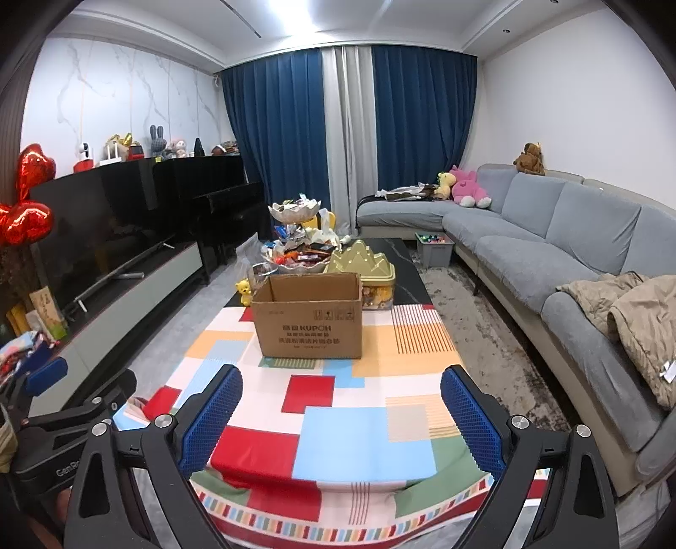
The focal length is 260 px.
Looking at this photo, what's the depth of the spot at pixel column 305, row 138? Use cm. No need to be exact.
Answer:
~252 centimetres.
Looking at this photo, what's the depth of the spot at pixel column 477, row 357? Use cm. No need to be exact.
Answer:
~105 centimetres.
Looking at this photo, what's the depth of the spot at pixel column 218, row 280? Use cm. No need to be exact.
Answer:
~206 centimetres.
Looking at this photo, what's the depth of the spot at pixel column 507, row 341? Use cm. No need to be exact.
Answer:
~112 centimetres.
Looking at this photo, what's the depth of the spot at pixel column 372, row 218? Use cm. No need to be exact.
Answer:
~216 centimetres.
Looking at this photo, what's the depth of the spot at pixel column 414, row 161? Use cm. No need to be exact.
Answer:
~263 centimetres.
